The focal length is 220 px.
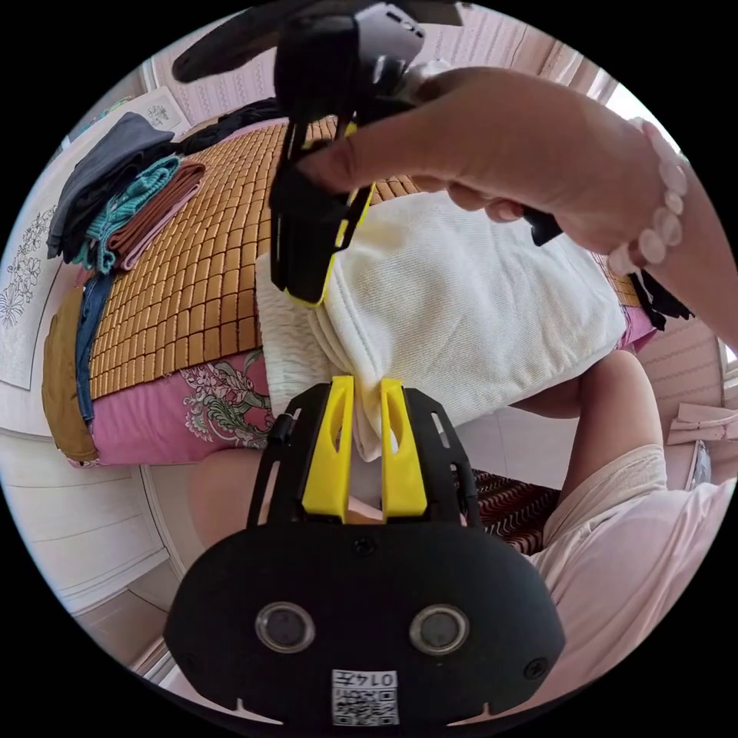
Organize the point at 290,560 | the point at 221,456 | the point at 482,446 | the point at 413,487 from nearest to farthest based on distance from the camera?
1. the point at 290,560
2. the point at 413,487
3. the point at 221,456
4. the point at 482,446

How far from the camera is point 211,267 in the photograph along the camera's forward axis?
0.809 feet

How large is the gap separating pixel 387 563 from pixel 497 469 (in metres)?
0.957

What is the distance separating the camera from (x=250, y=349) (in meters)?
0.232

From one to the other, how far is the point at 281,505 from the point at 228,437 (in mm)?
229

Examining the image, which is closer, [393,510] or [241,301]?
[393,510]

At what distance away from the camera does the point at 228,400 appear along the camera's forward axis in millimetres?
224

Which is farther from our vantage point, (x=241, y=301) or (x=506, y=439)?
(x=506, y=439)

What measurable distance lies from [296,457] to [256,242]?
327 mm

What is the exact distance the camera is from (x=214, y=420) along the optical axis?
22.3 centimetres

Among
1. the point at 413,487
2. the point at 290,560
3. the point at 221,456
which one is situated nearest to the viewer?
the point at 290,560

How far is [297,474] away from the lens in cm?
6.8

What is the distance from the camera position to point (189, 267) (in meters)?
0.243

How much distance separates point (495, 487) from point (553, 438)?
0.685 metres

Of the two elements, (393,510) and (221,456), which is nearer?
(393,510)

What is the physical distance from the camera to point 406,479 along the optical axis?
0.226 ft

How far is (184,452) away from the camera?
0.733 feet

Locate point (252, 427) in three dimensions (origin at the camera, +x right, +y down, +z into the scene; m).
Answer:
(-0.140, 0.059, 0.229)

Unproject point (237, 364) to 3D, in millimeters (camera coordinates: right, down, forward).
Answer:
(-161, -15, 230)

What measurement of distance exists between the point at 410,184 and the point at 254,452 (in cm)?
51.8

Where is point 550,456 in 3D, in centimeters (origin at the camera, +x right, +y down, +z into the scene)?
(89.2, 39.4, 80.8)

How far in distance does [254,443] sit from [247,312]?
0.163m

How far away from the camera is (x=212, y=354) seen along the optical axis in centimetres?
22.7
